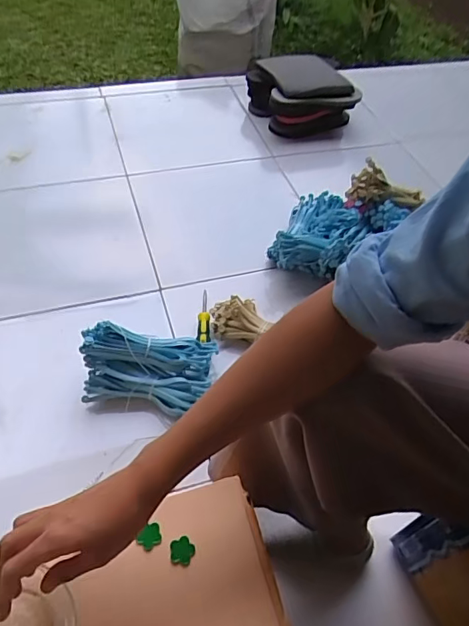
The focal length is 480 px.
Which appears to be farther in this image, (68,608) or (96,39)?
(96,39)

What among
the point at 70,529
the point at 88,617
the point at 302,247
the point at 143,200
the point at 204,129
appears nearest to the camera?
the point at 70,529

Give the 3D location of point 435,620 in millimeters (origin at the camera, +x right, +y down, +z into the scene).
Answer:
(253, 386, 595)

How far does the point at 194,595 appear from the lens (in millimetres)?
426

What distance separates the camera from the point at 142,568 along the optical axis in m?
0.434

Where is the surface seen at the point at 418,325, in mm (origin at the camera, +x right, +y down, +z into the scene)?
(127, 8, 328)

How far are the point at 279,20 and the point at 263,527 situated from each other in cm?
190.0

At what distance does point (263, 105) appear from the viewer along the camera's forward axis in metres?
1.355

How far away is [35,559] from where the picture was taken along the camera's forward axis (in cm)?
34.9

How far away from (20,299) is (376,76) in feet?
4.392

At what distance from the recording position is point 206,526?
1.500 ft

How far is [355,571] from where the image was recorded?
64.4cm

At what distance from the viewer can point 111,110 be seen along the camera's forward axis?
50.20 inches

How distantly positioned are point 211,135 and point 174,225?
29.7cm

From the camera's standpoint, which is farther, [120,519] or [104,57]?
[104,57]

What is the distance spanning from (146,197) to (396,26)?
149.8 centimetres

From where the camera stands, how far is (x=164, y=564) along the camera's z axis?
17.25 inches

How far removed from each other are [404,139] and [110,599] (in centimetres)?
141.9

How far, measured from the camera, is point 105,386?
0.766 meters

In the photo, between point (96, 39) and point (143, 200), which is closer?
point (143, 200)

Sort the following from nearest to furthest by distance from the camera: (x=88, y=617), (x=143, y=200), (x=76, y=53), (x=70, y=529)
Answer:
1. (x=70, y=529)
2. (x=88, y=617)
3. (x=143, y=200)
4. (x=76, y=53)

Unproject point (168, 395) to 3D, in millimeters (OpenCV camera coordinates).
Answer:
(-104, 130, 751)

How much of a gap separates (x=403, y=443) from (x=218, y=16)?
1488 mm
